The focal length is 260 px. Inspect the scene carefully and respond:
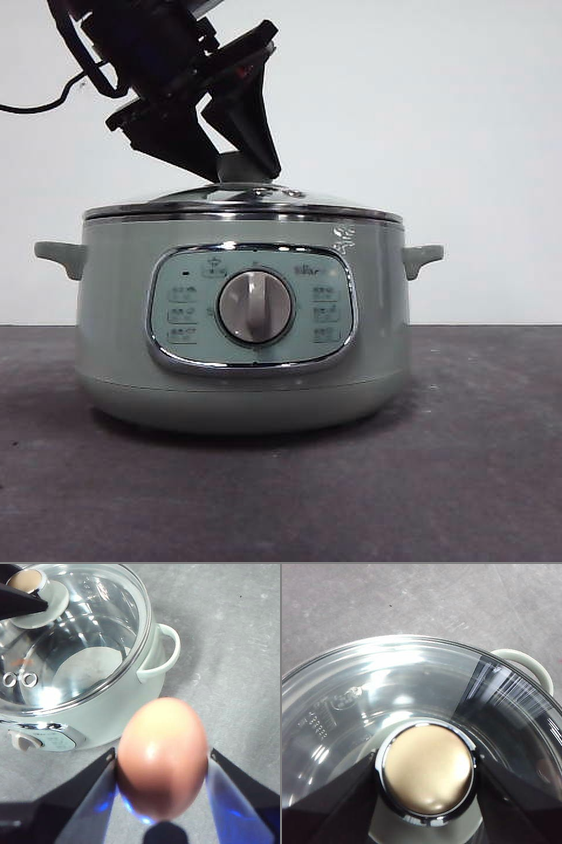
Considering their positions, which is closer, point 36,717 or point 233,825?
point 233,825

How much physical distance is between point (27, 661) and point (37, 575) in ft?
0.578

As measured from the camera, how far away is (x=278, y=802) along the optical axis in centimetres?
7.8

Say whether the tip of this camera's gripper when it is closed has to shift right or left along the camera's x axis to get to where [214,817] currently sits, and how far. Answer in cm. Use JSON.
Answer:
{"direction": "right", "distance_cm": 2.1}

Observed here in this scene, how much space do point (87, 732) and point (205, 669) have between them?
0.695ft

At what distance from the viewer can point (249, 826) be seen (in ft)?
0.259

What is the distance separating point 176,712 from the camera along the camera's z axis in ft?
0.380

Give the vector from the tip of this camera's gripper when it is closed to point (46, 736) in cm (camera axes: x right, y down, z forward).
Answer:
(-11.4, 1.1, 17.1)

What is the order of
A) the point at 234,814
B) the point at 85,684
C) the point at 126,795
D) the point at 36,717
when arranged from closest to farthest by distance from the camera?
the point at 234,814, the point at 126,795, the point at 36,717, the point at 85,684

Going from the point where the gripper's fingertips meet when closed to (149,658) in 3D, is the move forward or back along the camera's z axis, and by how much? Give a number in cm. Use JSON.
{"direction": "forward", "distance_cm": 16.5}

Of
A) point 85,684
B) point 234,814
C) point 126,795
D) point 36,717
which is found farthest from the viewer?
point 85,684

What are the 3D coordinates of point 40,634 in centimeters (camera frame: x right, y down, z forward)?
(-15.6, -10.8, 42.8)

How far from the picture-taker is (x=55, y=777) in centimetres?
38.5

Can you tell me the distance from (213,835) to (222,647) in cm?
28.0

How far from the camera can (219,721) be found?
14.57 inches

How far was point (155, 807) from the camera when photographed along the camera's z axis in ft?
0.346

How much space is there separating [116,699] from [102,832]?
19.5cm

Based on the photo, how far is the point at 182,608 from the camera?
1.573 feet

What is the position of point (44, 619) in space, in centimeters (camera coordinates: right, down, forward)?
(-9.9, -8.8, 28.4)

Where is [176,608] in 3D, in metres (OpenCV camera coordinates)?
(0.067, -0.176, 0.482)

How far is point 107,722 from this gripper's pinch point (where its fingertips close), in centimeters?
18.9

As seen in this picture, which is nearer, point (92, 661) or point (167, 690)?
point (167, 690)

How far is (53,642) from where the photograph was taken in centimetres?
43.9

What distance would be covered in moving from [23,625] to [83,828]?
25.7cm

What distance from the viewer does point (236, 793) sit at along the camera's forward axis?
0.287ft

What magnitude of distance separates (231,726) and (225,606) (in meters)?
0.229

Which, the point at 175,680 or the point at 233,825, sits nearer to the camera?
the point at 233,825
